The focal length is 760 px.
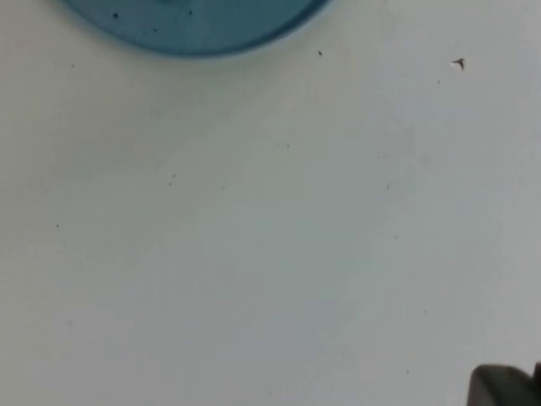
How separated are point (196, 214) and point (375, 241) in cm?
9.4

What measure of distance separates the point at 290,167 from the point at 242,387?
0.382 feet

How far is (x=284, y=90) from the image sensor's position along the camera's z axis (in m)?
0.409

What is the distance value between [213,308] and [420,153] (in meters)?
0.137

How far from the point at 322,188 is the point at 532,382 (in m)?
0.297

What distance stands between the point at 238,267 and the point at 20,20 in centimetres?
17.3

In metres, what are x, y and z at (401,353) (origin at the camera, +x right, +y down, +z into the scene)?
(0.066, 0.077, 0.388)

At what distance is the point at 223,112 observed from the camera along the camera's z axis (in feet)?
1.320

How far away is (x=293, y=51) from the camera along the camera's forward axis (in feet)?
1.357

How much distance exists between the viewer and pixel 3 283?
0.373m

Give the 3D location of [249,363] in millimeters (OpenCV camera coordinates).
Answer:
(-11, 81, 378)

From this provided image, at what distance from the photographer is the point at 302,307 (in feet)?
1.270

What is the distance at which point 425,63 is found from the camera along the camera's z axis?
42.1 cm

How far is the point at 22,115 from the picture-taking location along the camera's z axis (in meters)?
0.389

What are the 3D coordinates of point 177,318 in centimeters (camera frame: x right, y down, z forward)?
(-4.7, 5.8, 37.8)

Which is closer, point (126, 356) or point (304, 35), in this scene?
point (126, 356)

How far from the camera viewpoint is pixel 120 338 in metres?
0.373

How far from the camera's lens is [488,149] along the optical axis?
1.364ft

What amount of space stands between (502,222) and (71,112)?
0.762 feet
